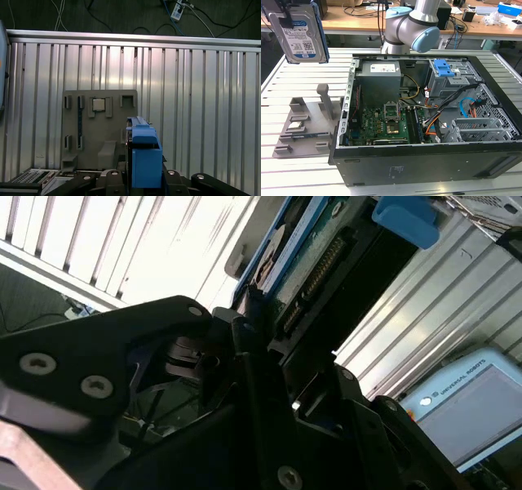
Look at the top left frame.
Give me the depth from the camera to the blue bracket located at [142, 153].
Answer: The camera is 11.4 cm from the blue bracket located at [142, 153].
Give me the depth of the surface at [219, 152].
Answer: The camera is 46.4 cm from the surface at [219, 152].
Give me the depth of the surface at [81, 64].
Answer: The camera is 46.3 cm from the surface at [81, 64].
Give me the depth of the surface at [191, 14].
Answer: The camera is 133.2 cm from the surface at [191, 14].
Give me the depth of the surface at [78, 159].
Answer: The camera is 44.5 cm from the surface at [78, 159].
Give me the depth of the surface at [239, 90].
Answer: The camera is 47.0 cm from the surface at [239, 90].
